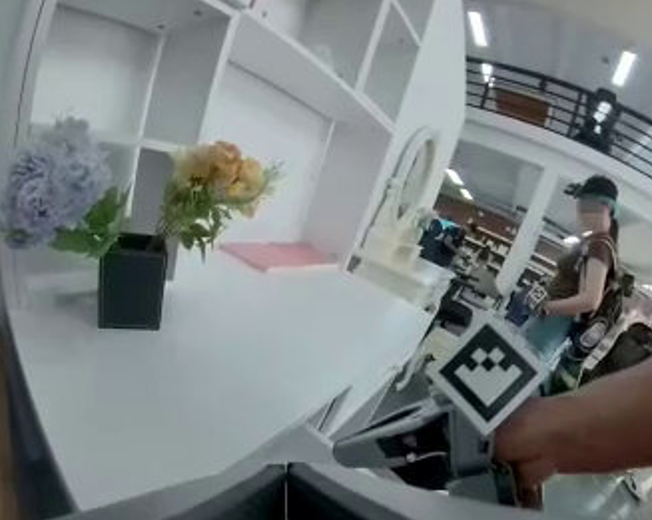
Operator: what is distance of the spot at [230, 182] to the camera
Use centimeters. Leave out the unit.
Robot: 35.4
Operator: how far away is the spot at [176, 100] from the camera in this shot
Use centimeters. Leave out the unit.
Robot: 50.9
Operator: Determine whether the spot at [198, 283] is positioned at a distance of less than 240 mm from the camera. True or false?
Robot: False
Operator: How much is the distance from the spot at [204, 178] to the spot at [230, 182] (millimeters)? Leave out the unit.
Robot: 34
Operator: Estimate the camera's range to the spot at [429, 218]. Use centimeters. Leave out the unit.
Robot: 227.3
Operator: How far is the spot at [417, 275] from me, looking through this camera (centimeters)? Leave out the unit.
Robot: 162.1
